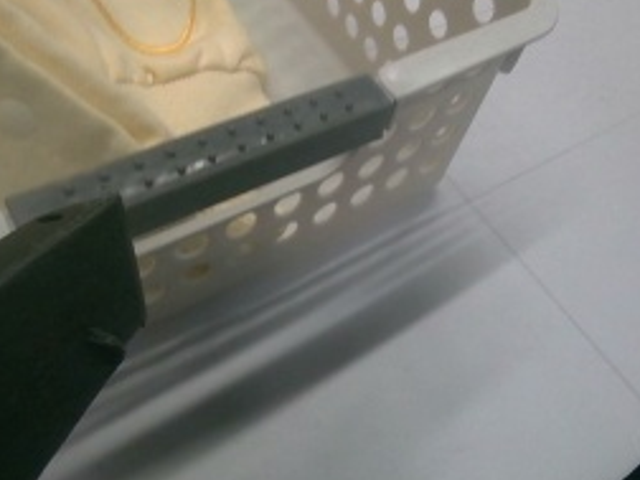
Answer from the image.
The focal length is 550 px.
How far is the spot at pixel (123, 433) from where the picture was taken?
Around 158 mm

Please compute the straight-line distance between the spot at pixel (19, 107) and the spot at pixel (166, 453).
Around 96 mm

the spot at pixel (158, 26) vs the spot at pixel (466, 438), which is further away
The spot at pixel (158, 26)

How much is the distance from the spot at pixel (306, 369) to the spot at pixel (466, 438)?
Around 54 mm

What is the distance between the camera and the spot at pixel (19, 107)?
Around 132 mm

